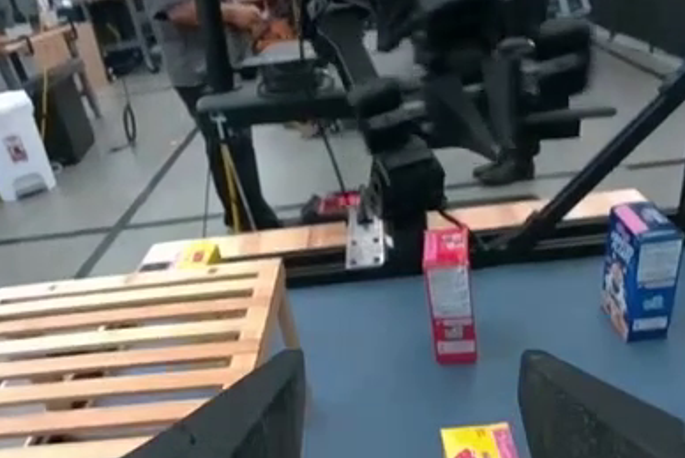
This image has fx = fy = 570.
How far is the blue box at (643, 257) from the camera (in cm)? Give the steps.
Real size ~ 13.5 cm
Edges: (634, 339), (649, 204)
Size in the image = sqrt((649 - 634)**2 + (339 - 204)**2) = 136 px
Distance from the camera = focal length * real size / size in the image = 570 * 13.5 / 136 = 56.6 cm
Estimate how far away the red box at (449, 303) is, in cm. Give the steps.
Real size ~ 13.6 cm
Edges: (443, 229), (455, 362)
Size in the image = sqrt((455 - 443)**2 + (362 - 229)**2) = 134 px
Distance from the camera = focal length * real size / size in the image = 570 * 13.6 / 134 = 57.9 cm
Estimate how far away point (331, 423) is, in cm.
53.9
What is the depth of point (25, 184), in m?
3.729
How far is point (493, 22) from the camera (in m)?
0.412
